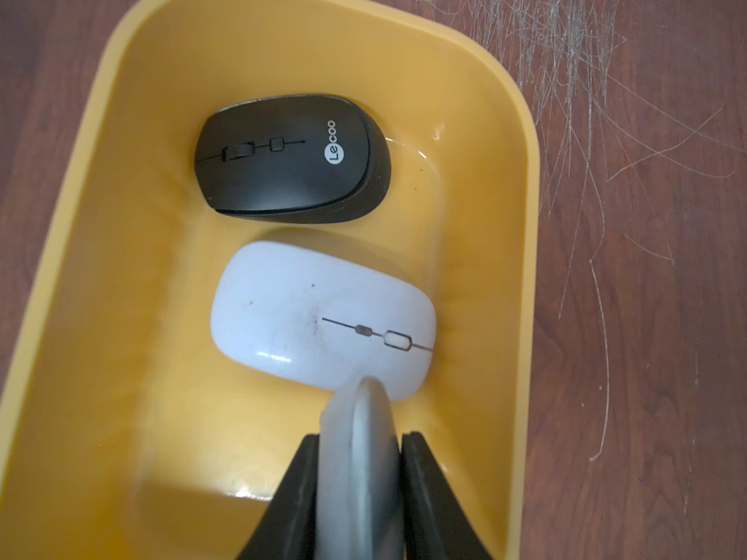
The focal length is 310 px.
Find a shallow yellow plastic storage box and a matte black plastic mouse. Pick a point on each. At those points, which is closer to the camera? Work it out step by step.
Shallow yellow plastic storage box: pixel (91, 243), depth ≈ 10.6 cm
Matte black plastic mouse: pixel (291, 159), depth ≈ 14.6 cm
Depths: 10.6 < 14.6
Closer to the camera: shallow yellow plastic storage box
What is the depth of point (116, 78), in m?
0.105
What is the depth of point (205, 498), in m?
0.149
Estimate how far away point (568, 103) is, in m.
0.221
